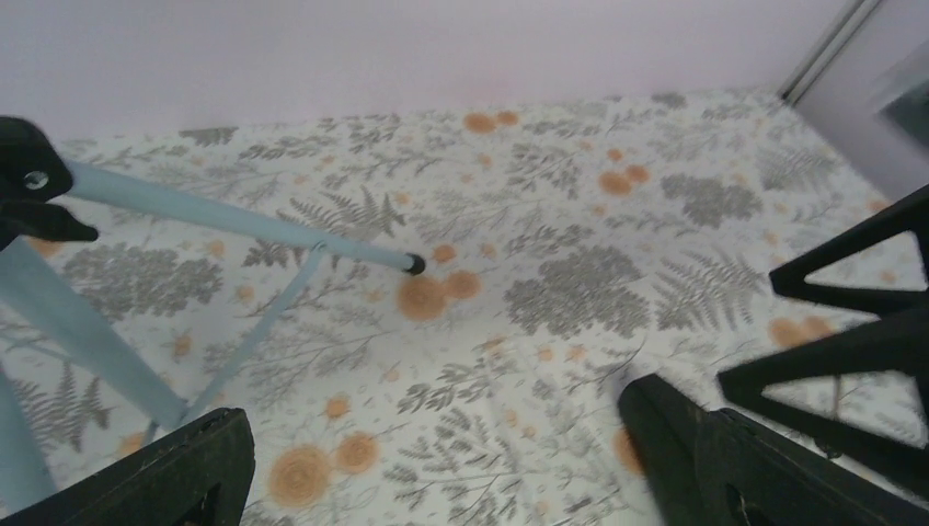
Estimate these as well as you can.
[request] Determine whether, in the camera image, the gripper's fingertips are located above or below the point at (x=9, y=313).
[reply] below
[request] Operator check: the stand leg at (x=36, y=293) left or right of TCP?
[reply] left
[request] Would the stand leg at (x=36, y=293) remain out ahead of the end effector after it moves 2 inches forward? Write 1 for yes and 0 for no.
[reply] 1
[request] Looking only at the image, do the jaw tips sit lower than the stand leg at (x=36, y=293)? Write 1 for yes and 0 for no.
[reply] 1
